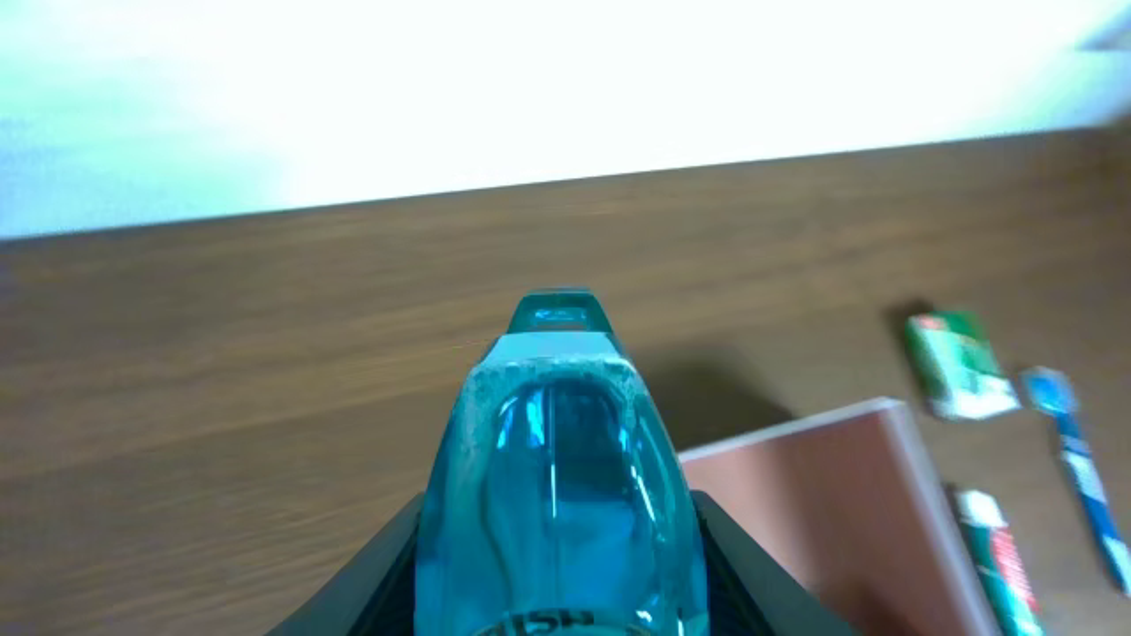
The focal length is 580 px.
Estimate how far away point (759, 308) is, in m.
0.478
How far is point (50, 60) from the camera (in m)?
0.262
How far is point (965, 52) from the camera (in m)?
0.460
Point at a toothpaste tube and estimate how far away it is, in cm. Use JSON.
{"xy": [986, 536], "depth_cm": 43.5}
